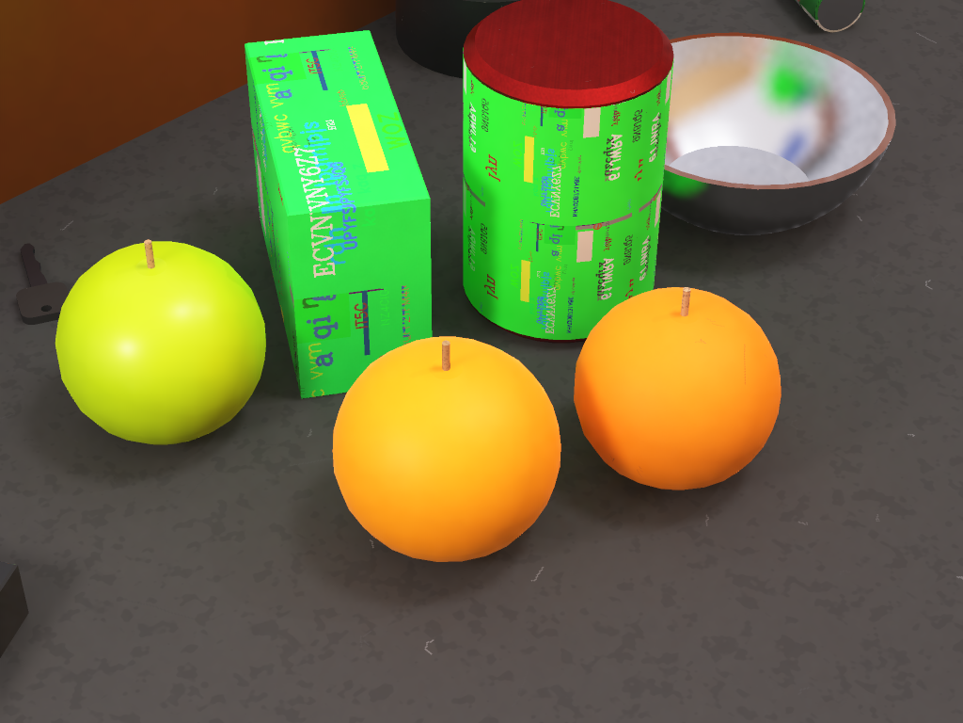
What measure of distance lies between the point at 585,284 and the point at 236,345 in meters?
0.133

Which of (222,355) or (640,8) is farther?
(640,8)

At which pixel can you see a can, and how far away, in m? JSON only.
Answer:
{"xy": [562, 163], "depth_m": 0.610}

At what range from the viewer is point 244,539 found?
0.587m

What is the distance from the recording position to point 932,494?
606 mm

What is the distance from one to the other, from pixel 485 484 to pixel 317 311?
0.366ft

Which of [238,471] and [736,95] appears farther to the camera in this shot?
[736,95]

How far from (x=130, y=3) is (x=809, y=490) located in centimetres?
34.7

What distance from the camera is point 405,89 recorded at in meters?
0.805

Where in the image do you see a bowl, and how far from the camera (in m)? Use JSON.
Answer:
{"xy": [767, 132], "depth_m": 0.761}

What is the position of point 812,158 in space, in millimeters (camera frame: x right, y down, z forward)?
(139, -85, 748)

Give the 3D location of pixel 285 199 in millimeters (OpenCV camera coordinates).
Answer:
(-66, -54, 595)

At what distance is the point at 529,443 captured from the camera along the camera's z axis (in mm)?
546

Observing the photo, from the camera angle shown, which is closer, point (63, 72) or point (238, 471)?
point (238, 471)

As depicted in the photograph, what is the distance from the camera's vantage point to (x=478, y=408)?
0.541 metres

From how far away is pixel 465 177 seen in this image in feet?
2.122

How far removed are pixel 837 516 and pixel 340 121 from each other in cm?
22.1

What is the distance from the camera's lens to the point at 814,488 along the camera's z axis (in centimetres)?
60.8

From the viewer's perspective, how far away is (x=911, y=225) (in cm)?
72.7
